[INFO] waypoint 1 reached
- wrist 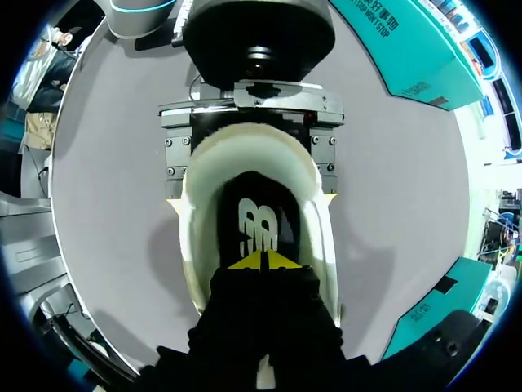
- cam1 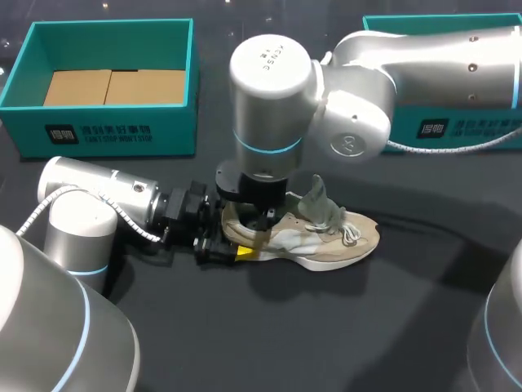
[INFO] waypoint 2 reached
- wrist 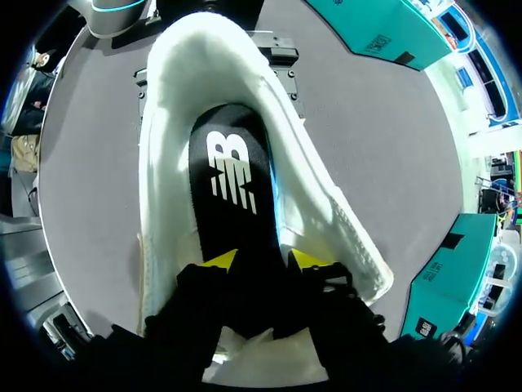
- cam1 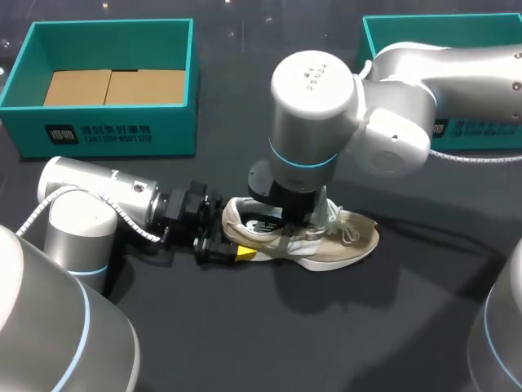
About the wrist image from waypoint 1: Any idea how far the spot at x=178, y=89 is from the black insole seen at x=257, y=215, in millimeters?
approx. 166 mm
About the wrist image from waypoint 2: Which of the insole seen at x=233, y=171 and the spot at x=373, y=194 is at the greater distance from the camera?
the spot at x=373, y=194
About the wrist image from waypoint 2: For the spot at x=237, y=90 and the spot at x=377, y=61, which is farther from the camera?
the spot at x=377, y=61
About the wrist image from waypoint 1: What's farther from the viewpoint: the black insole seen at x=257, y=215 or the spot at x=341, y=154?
the spot at x=341, y=154
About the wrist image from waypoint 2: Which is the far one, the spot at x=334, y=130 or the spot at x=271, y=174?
the spot at x=334, y=130
